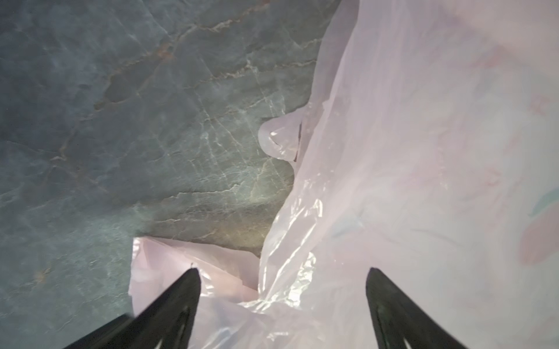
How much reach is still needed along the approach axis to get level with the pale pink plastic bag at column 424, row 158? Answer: About 0.072 m.
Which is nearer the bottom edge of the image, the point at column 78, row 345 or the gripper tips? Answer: The point at column 78, row 345.
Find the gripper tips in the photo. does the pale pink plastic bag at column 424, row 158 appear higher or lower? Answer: Higher.
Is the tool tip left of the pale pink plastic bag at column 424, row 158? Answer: Yes.
